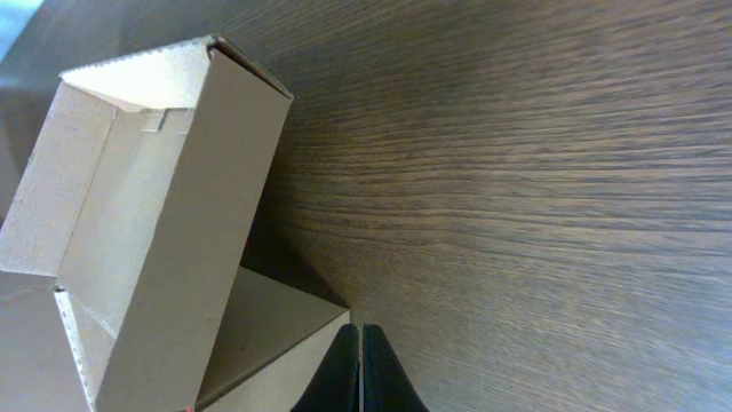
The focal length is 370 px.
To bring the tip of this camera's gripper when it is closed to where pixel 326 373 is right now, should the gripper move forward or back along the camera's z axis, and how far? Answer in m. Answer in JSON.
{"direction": "back", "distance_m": 0.028}

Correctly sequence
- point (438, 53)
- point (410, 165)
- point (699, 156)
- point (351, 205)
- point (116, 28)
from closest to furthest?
point (699, 156), point (438, 53), point (410, 165), point (351, 205), point (116, 28)

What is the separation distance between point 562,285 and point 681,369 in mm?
44

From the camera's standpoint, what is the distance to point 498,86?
0.143m

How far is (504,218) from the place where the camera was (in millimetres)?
153

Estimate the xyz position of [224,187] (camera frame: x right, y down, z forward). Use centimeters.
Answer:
(-5.4, -0.7, 14.4)

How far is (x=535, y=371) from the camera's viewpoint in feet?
0.522

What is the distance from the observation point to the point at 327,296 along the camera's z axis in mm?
235

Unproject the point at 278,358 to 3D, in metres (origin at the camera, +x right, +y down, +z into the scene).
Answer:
(-0.041, 0.075, 0.179)

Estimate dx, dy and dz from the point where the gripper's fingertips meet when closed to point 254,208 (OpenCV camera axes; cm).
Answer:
(-4.5, -3.3, 6.2)

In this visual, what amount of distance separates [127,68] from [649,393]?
0.268 m

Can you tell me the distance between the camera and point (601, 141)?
12.6 centimetres

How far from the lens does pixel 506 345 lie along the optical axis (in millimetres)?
165

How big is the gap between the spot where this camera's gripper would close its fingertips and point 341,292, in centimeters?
13.4

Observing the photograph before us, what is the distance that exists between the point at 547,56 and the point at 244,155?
0.119 meters

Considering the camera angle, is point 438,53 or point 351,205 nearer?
point 438,53

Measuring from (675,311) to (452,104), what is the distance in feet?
0.355

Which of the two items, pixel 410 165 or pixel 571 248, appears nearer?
pixel 571 248

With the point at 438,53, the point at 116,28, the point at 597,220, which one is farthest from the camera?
the point at 116,28

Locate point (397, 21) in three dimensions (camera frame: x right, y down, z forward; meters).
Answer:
(0.015, -0.081, 0.163)

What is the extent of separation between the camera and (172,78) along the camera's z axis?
17.9 centimetres

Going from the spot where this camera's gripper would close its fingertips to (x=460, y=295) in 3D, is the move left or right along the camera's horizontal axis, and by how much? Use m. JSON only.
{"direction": "right", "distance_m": 0.046}

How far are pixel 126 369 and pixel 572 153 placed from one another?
173 millimetres

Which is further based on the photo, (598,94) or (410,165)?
(410,165)

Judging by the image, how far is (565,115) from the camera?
13.1 centimetres

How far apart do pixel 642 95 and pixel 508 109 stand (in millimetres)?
42

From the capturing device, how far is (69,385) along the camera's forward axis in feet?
0.915
